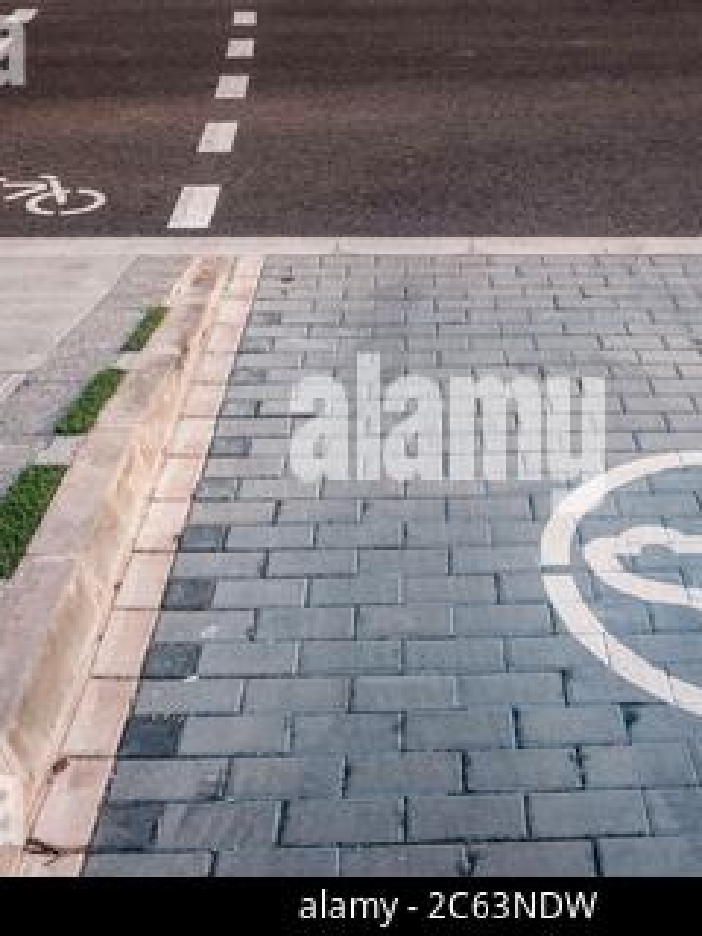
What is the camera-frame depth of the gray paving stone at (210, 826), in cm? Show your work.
Edges: (158, 826), (276, 826)
True size across the view ≈ 38.4 cm
Apparent size = 276 - 158 = 118 px
Focal length ≈ 1180 px
Distance = focal length × true size / apparent size = 1180 × 38.4 / 118 = 384.0 cm
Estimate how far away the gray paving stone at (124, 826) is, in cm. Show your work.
Edges: (96, 826), (159, 826)
True size across the view ≈ 20.3 cm
Apparent size = 159 - 96 = 63 px
Distance = focal length × true size / apparent size = 1180 × 20.3 / 63 = 380.2 cm
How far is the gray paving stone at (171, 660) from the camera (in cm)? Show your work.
Edges: (144, 660), (199, 660)
True size across the view ≈ 21.3 cm
Apparent size = 199 - 144 = 55 px
Distance = focal length × true size / apparent size = 1180 × 21.3 / 55 = 457.0 cm
